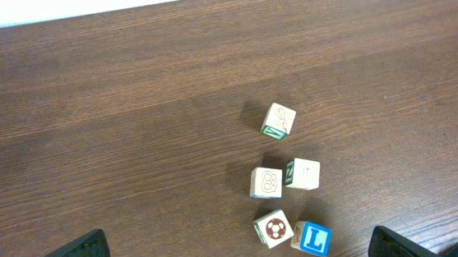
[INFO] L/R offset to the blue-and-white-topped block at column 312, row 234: Right by 0.076 meters.
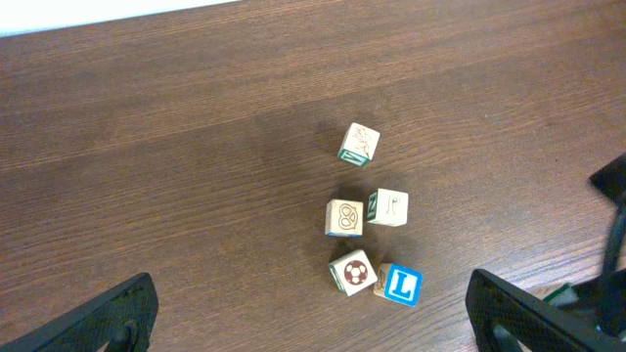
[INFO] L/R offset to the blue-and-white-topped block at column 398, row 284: Right by 0.075 meters.
